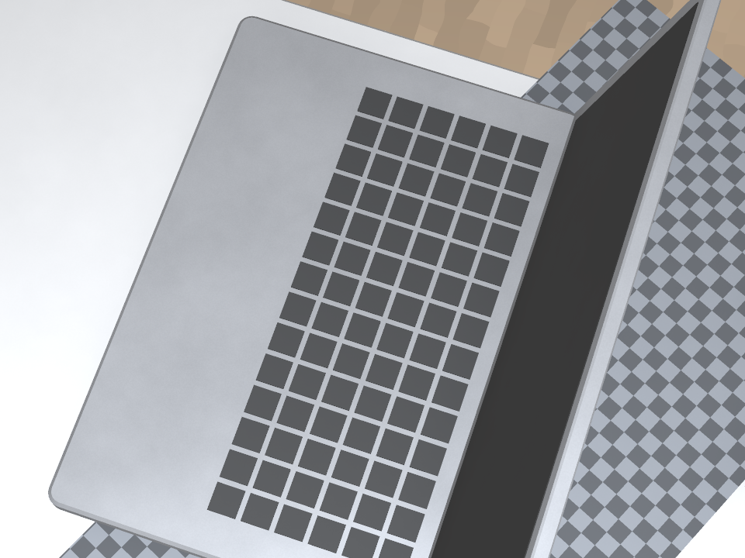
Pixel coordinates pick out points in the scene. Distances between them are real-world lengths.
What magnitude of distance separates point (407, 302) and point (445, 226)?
50 millimetres

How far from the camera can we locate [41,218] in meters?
0.997

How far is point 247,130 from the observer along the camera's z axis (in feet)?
3.279

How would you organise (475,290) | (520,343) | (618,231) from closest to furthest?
(618,231) < (520,343) < (475,290)

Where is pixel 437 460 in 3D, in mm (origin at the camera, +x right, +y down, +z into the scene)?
(35, 98, 934)

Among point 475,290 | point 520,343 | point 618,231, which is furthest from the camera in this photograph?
point 475,290

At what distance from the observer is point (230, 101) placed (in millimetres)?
1005

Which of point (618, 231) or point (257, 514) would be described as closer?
point (618, 231)

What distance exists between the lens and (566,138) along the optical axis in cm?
99.8

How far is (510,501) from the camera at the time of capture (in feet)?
2.627

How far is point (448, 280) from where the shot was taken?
96.8 centimetres

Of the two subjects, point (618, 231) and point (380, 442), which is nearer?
point (618, 231)

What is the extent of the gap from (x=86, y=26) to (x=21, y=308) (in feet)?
0.589

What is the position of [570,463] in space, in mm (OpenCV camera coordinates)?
(86, 80, 748)

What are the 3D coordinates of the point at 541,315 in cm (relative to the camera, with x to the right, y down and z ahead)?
(8.6, 1.9, 88.5)

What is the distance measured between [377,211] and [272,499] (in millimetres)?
175

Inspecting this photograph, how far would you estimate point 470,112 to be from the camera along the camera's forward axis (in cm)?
100.3

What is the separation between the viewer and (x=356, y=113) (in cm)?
100.3

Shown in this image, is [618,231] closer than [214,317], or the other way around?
[618,231]

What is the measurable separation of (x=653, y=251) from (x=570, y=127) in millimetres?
86

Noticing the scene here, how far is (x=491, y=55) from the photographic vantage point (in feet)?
5.790

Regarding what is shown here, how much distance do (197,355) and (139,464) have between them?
68 millimetres

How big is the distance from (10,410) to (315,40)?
10.91 inches
